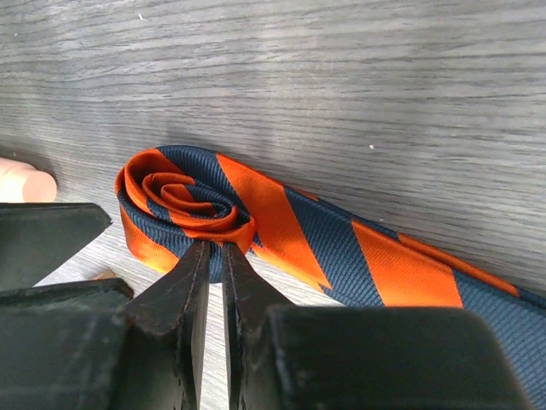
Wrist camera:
[request] Tell me the along-axis distance from the gripper's tips to the orange-and-navy diagonally striped fabric necktie @ x=193, y=196.
[reply] 1.4 centimetres
[request] Sideways, where's the orange-and-navy diagonally striped fabric necktie @ x=193, y=196 compared to the fingertips?
[reply] 0.8 centimetres left
